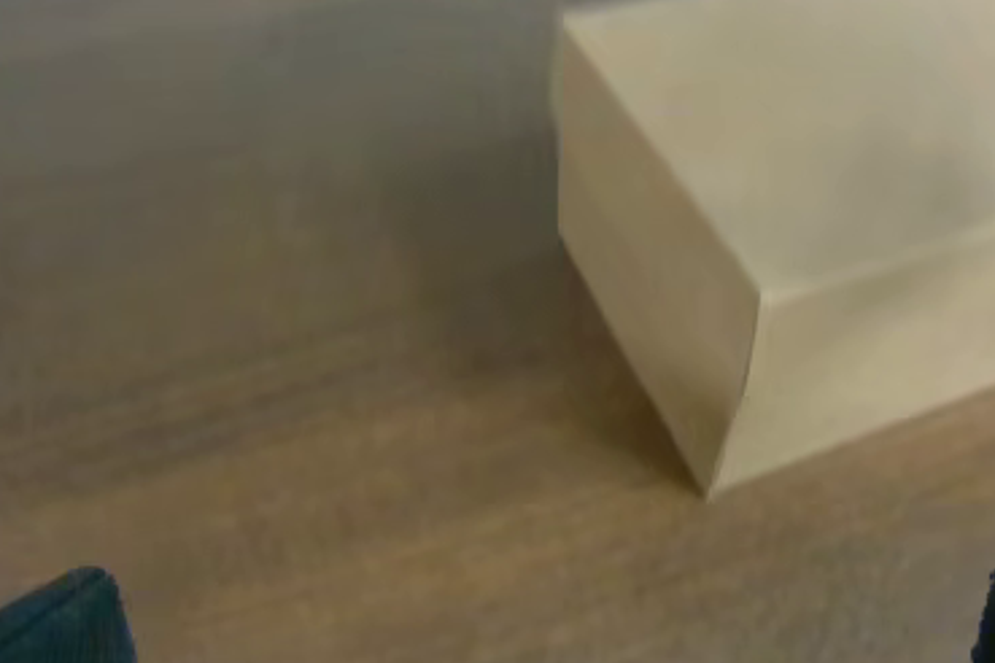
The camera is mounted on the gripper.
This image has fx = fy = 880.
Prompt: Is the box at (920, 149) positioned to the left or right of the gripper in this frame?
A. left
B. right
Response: B

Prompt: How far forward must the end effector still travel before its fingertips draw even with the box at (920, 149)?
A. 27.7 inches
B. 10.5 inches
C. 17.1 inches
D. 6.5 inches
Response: D

